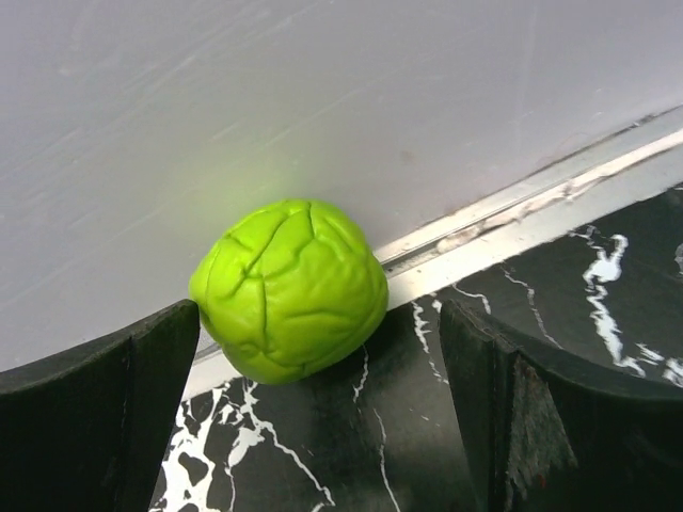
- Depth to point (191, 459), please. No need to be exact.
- 19 centimeters
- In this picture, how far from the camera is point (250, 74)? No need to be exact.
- 11 centimeters
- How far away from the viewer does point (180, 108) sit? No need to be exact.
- 12 centimeters
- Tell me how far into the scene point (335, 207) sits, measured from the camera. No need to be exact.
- 16 centimeters
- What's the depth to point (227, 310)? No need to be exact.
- 14 centimeters
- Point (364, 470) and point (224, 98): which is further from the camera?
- point (364, 470)
